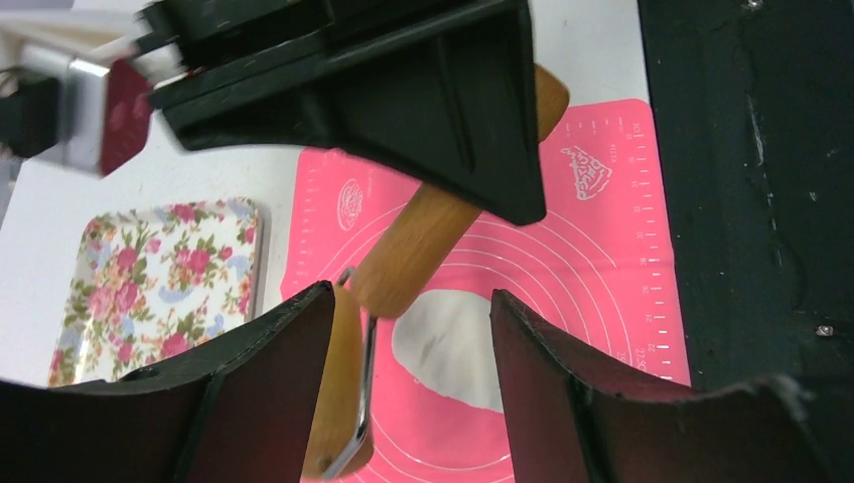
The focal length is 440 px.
the rolling pin seen at (x=396, y=271) is the destination; in depth from the camera, the dough seen at (x=443, y=351) goes closer
The correct sideways move for the gripper to line up with the dough seen at (x=443, y=351) is to the right.
Looking at the image, the dough seen at (x=443, y=351) is positioned relative to the rolling pin seen at (x=396, y=271) in this vertical direction: down.
